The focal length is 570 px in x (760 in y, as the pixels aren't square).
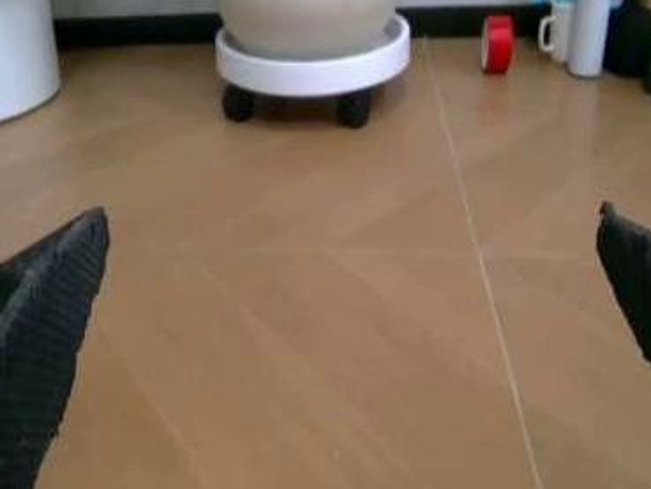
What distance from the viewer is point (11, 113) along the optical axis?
115.4cm

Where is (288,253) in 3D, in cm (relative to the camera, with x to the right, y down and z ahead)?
(-5.1, 0.8, 77.7)

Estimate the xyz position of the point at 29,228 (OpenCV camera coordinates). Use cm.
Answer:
(-45.0, -1.8, 83.8)

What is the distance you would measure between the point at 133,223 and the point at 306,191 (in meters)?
0.268

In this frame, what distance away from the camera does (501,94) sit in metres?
1.186

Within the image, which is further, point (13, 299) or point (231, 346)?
point (231, 346)

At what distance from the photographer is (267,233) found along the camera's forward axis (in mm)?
812

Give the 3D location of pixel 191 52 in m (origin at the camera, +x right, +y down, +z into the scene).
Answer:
(-0.353, -0.380, 1.471)

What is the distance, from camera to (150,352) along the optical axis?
0.639m

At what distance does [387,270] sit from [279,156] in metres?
0.330

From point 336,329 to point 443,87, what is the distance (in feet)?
2.239

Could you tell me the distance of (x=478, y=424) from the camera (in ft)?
1.837

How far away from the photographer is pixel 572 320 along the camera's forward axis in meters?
0.669

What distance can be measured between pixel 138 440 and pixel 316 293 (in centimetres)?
25.5

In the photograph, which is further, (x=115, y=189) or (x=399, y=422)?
(x=115, y=189)

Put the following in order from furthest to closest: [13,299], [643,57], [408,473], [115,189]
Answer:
[643,57] → [115,189] → [408,473] → [13,299]

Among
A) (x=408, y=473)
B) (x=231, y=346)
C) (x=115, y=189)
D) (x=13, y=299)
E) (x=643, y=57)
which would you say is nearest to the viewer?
(x=13, y=299)

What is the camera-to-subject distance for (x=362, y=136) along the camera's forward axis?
3.432 ft

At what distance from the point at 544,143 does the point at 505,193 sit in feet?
0.574

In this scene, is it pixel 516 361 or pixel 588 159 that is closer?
pixel 516 361

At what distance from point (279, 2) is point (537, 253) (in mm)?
517

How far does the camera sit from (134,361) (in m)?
0.630

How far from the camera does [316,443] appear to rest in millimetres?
544
